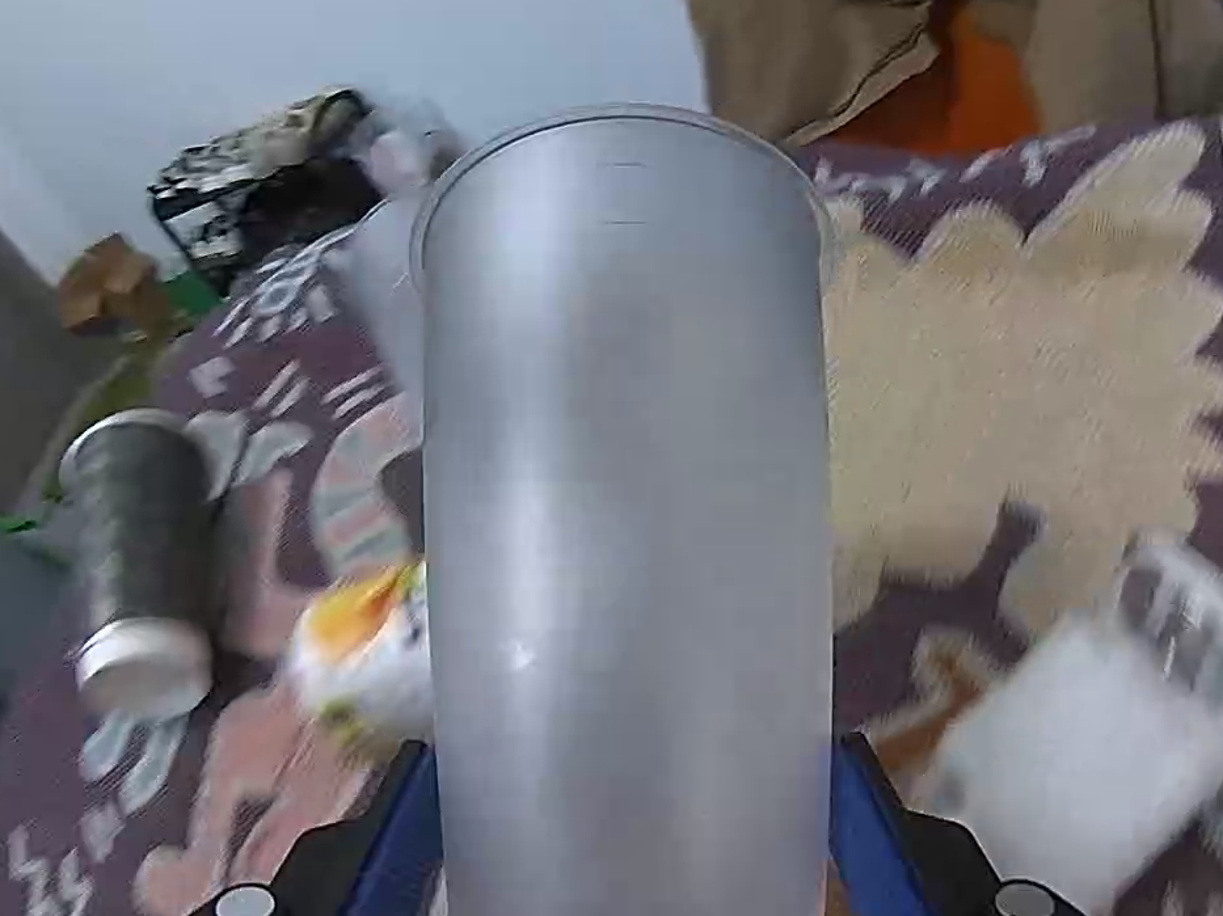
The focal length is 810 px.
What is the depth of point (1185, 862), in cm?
18.0
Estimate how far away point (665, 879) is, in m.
0.096
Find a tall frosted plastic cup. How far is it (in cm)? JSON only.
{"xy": [624, 589], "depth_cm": 10.1}
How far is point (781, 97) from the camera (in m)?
0.785
